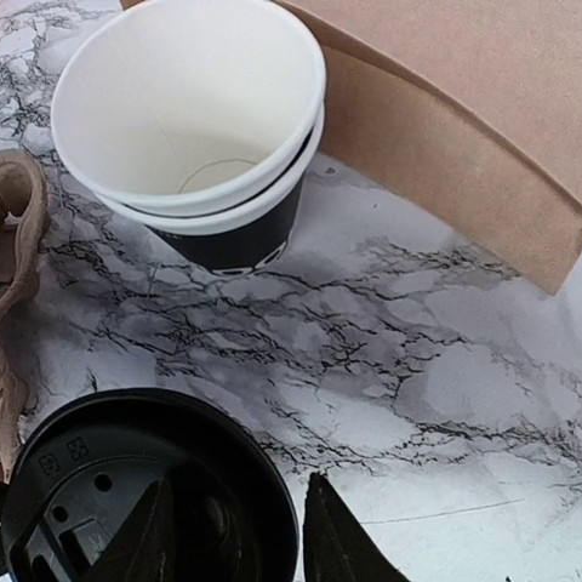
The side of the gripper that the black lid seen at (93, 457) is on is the left.
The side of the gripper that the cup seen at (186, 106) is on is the left.
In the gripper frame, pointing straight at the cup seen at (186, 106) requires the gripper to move up.
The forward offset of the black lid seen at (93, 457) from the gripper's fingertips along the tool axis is 0.006 m.
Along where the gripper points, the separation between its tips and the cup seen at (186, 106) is 0.110 m.
